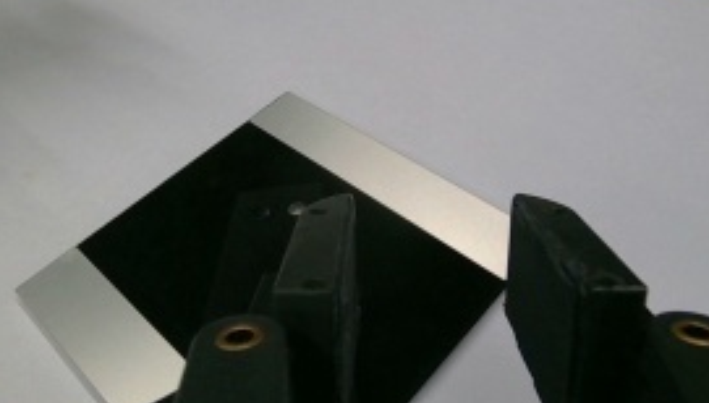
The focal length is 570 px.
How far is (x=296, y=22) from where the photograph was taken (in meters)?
0.358

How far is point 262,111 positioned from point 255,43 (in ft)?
0.217

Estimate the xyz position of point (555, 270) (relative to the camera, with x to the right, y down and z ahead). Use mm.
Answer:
(28, 9, 76)

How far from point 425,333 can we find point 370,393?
30 millimetres

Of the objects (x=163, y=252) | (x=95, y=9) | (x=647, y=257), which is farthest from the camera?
(x=95, y=9)

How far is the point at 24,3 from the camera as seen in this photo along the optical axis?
410mm

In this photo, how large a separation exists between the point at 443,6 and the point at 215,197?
0.617 ft

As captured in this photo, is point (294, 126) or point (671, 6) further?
point (671, 6)

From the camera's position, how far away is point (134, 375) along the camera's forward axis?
21.7cm

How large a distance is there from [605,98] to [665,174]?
0.055 m

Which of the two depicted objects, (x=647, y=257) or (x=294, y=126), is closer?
(x=647, y=257)

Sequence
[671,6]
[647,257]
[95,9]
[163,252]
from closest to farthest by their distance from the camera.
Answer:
1. [647,257]
2. [163,252]
3. [671,6]
4. [95,9]

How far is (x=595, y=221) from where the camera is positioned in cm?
23.5

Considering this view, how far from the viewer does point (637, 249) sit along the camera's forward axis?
225mm

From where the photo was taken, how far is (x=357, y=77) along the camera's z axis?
1.039ft

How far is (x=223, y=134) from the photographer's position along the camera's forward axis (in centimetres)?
30.0

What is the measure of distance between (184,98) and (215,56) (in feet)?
0.126

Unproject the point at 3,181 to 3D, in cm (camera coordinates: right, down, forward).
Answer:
(-17.7, -1.0, 29.6)

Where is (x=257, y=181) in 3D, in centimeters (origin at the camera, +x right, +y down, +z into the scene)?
(-4.5, -0.9, 27.2)

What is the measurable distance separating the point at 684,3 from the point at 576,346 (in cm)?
33.4

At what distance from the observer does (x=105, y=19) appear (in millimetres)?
386

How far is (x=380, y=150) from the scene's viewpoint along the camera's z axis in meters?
0.277

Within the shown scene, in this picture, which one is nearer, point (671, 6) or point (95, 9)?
point (671, 6)
